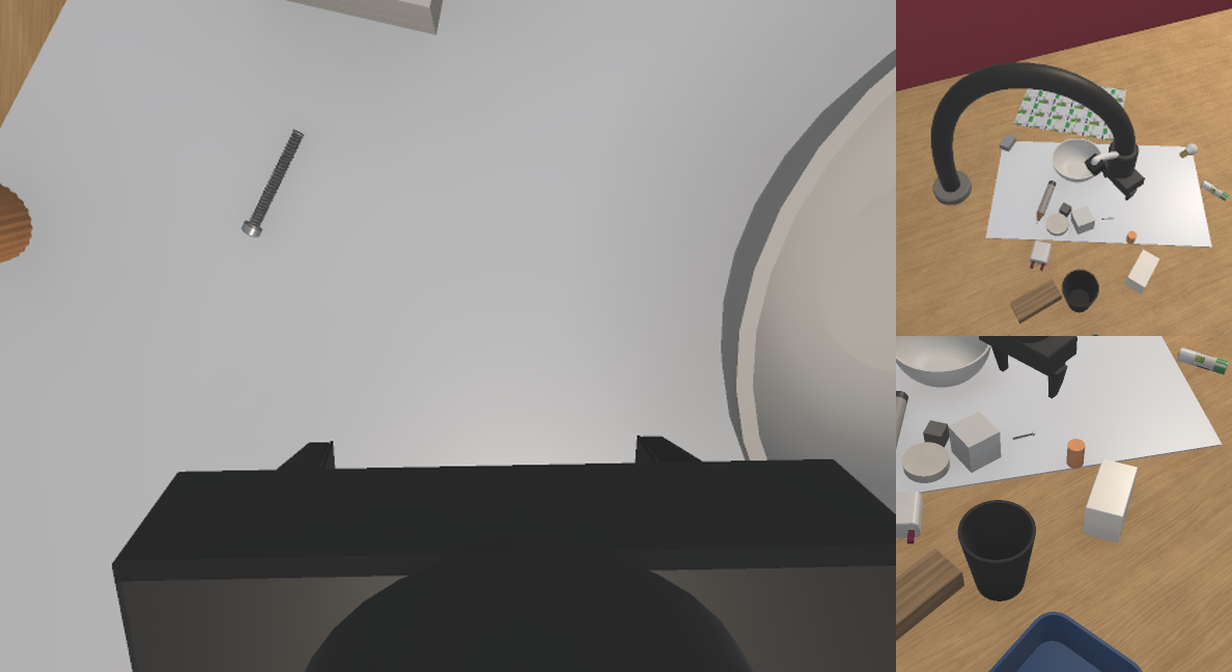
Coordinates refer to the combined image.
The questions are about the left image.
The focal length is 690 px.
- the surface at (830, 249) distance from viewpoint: 16.5 centimeters
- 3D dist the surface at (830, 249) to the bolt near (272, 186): 13.4 centimeters
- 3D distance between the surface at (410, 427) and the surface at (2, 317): 10.9 centimeters
